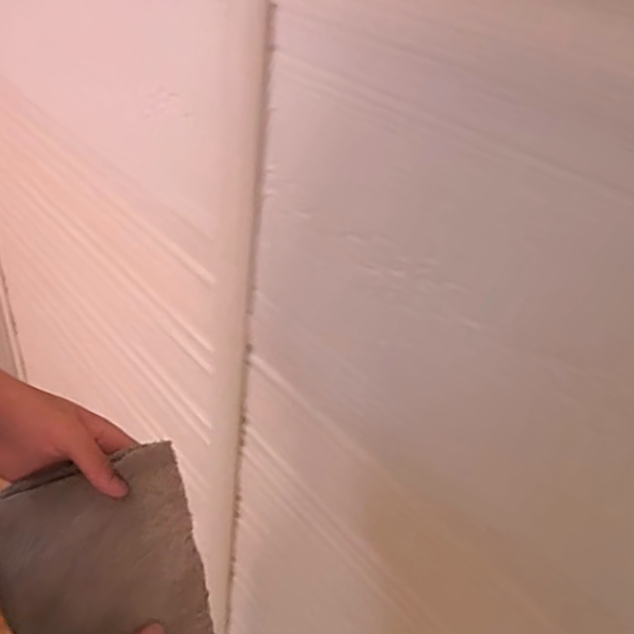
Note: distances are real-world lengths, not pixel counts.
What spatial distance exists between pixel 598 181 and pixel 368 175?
0.431 feet

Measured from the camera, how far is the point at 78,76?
0.714 metres

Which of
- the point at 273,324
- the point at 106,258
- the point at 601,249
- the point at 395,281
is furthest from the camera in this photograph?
the point at 106,258

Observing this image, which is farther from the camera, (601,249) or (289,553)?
(289,553)

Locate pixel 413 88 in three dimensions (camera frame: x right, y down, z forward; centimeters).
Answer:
(5.0, -11.9, 32.7)

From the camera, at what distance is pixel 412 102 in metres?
0.330

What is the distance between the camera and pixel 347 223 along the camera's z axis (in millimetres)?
387

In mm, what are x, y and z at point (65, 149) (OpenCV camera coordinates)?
(-340, -225, 817)

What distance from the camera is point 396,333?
1.262 feet

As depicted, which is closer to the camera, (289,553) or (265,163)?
(265,163)

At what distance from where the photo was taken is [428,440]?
0.392 m

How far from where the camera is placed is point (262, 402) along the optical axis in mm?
557

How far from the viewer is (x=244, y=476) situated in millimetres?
634

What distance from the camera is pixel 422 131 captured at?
32.9 centimetres

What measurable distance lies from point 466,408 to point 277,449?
251 mm

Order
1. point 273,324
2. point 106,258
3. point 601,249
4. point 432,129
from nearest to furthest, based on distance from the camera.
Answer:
point 601,249 < point 432,129 < point 273,324 < point 106,258

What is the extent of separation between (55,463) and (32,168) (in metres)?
0.689

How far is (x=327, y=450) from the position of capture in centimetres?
49.4

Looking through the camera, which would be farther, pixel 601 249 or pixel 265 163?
pixel 265 163

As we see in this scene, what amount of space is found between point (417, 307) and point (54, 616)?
1.075ft

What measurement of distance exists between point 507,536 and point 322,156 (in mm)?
268

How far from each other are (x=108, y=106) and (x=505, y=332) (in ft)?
1.788

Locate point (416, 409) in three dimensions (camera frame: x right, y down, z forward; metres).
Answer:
(0.065, 0.061, 0.391)
